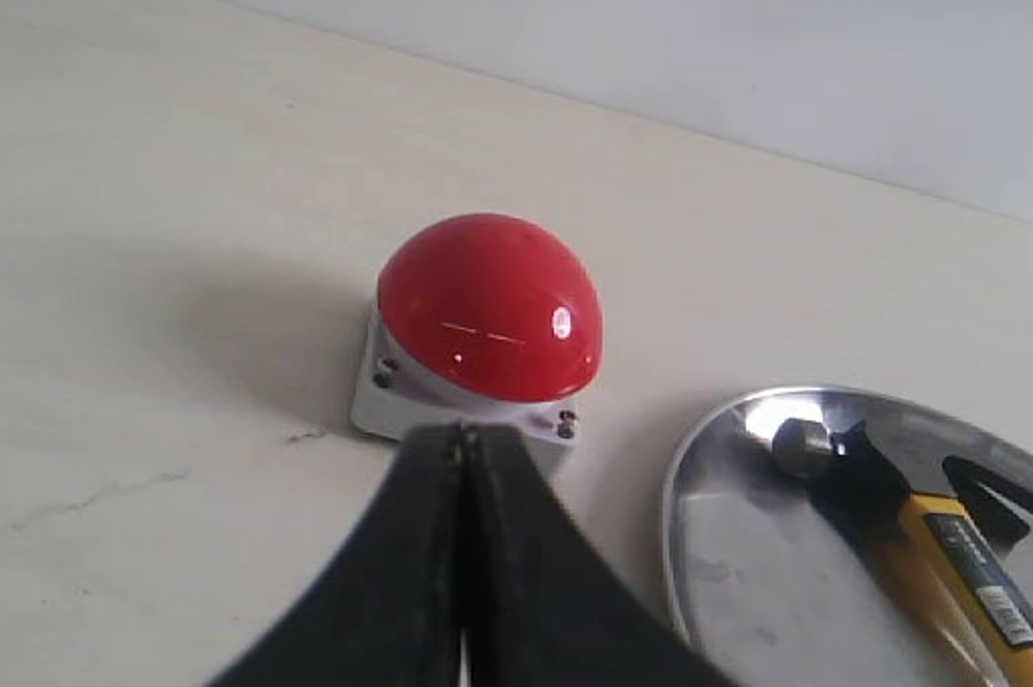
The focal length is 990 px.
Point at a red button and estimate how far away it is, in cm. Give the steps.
Location: (490, 310)
Edges: (372, 311), (601, 362)
Span in the image = √((601 - 372)² + (362 - 311)²) = 235 px
True span ≈ 8.7 cm
Distance from the camera = focal length · true span / span in the image = 990 · 8.7 / 235 = 36.7 cm
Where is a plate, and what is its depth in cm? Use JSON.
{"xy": [765, 572], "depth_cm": 37.3}
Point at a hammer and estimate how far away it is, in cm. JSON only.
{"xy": [947, 556], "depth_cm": 37.0}
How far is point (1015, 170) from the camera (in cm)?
71.3
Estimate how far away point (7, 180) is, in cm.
44.4
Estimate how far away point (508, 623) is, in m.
0.076
